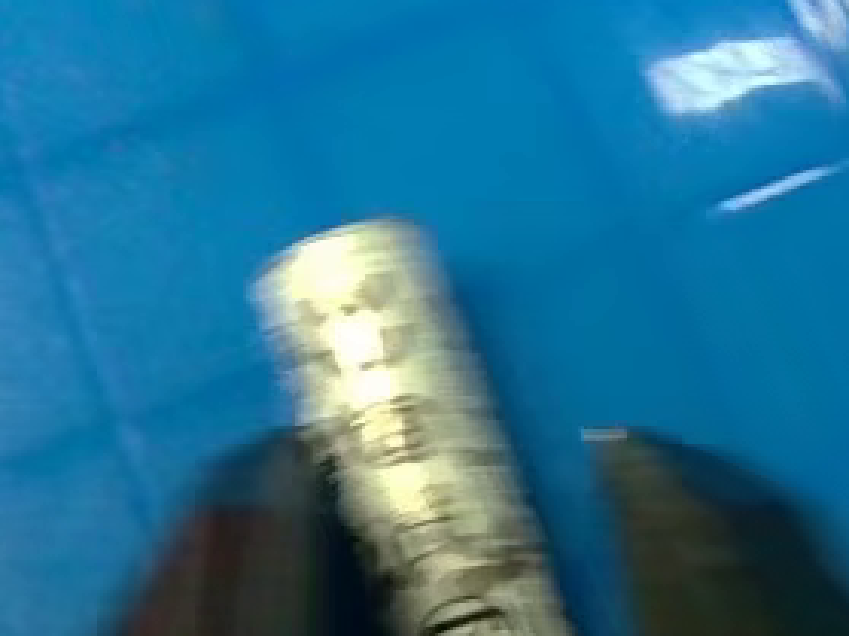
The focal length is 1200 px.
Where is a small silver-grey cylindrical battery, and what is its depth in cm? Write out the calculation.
Location: (421, 515)
Edge pixels: (366, 549), (522, 490)
Size in the image = √((522 − 366)² + (549 − 490)²) = 167 px
Actual size ≈ 1.4 cm
Depth = focal length × actual size ÷ size in the image = 1200 × 1.4 ÷ 167 = 10.1 cm
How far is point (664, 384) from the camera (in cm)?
10.8
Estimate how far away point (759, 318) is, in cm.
11.0
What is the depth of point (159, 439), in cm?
10.5
